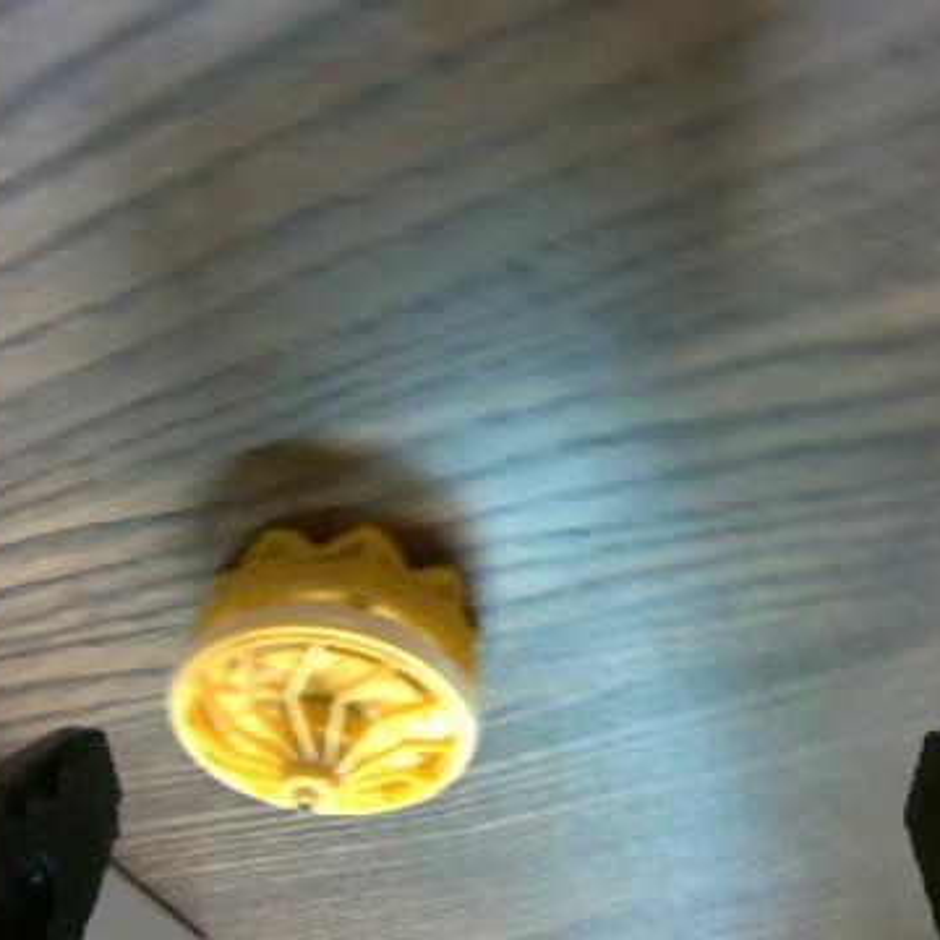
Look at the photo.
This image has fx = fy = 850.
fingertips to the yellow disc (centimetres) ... 4.6
